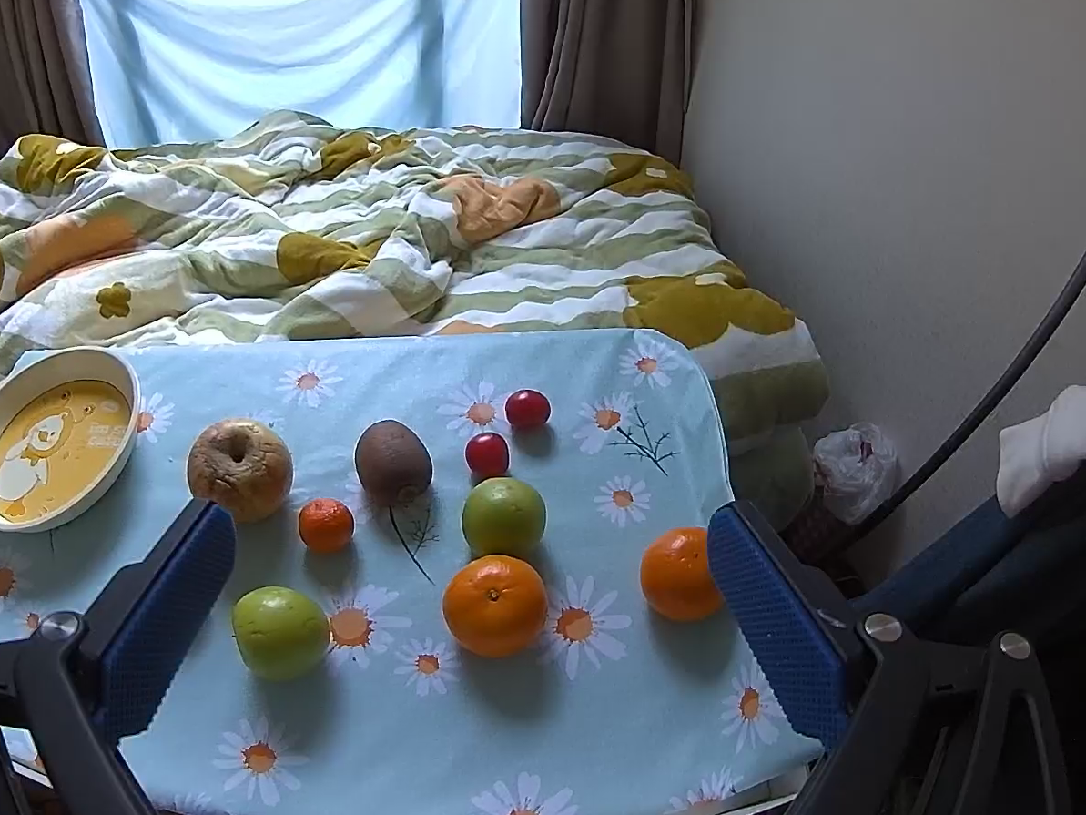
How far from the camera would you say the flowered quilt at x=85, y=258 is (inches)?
About 34.2 in

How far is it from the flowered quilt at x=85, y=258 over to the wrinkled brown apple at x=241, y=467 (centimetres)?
About 83.3 cm

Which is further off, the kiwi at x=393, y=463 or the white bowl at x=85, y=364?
The white bowl

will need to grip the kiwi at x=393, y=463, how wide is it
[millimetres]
About 48 mm

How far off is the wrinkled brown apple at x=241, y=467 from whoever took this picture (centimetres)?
About 32.5 cm

